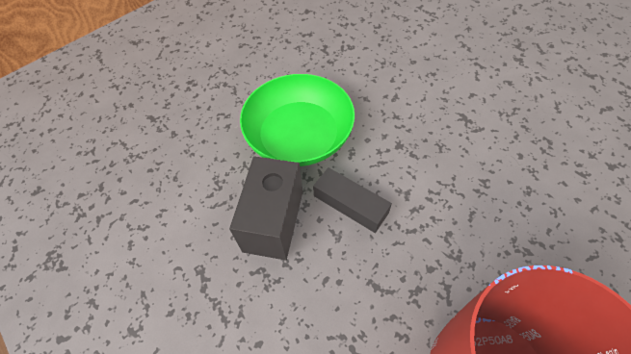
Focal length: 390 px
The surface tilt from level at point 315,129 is 0 degrees.
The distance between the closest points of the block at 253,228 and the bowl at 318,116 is 10 mm.
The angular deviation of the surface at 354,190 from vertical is 90 degrees.
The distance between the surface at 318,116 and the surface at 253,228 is 155 mm.
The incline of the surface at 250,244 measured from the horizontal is 90 degrees.
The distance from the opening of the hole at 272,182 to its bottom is 5 mm.
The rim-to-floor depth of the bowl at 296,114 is 24 mm.
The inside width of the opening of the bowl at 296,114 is 105 mm.
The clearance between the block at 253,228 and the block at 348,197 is 11 mm.
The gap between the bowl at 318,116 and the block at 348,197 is 8 mm.
